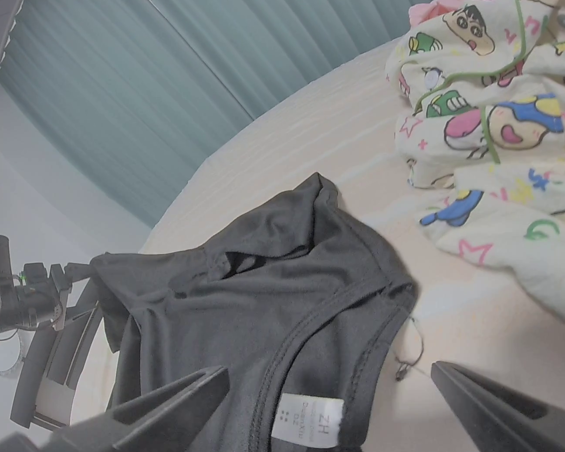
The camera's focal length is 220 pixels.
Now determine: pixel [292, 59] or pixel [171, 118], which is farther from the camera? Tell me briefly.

Between pixel [292, 59] and pixel [171, 118], the object deeper in the scene is pixel [171, 118].

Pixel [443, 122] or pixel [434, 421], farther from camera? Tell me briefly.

Of pixel [443, 122] and pixel [434, 421], the one sitting further away is pixel [443, 122].

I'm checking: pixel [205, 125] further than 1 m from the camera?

Yes.

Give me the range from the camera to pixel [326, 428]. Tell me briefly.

The distance between the lens and pixel [326, 428] is 0.076 m.

